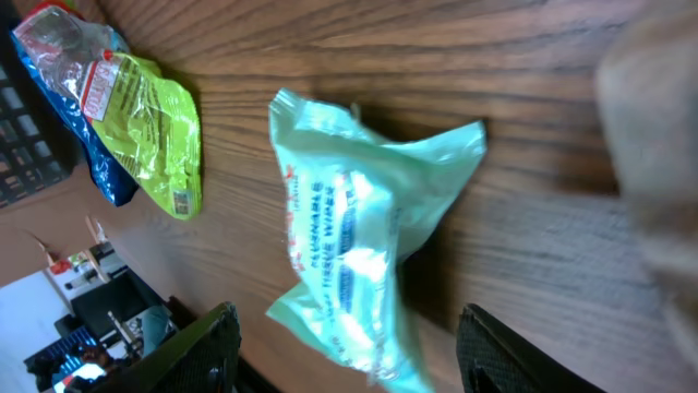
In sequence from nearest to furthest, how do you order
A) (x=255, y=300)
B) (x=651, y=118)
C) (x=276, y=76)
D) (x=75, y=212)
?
(x=651, y=118) → (x=276, y=76) → (x=255, y=300) → (x=75, y=212)

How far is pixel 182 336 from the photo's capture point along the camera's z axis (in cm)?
7.4

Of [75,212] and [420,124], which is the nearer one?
[420,124]

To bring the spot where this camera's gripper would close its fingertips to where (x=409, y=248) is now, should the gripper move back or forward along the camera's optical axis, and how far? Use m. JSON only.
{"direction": "forward", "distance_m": 0.033}

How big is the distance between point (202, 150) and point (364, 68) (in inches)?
6.72

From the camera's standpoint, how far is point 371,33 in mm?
122

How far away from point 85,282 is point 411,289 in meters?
4.231

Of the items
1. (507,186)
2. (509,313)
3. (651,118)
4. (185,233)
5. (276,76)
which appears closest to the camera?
(651,118)

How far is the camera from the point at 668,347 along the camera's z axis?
0.102 m

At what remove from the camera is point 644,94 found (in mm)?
81

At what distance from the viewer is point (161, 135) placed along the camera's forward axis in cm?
24.8

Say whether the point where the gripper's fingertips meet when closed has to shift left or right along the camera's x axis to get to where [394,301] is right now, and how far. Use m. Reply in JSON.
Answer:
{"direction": "right", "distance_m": 0.018}

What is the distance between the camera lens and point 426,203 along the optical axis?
0.386 feet

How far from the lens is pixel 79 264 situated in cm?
340.3

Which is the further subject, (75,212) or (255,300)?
(75,212)

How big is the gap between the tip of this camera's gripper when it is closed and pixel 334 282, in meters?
0.035

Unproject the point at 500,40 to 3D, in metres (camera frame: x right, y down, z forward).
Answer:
(0.042, -0.042, 0.096)

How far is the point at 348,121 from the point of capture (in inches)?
4.89

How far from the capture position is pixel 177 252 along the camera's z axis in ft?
1.469

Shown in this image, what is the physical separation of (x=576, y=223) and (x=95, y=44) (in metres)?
0.299

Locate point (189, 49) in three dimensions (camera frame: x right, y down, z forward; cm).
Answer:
(-9.3, -8.6, 20.8)

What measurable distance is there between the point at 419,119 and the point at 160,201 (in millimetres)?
254

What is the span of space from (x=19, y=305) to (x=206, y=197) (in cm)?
436.4

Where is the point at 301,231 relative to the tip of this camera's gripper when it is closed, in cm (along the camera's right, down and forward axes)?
(-1.6, -2.1, 3.5)

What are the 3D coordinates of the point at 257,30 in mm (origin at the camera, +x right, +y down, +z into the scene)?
(-40, -75, 160)
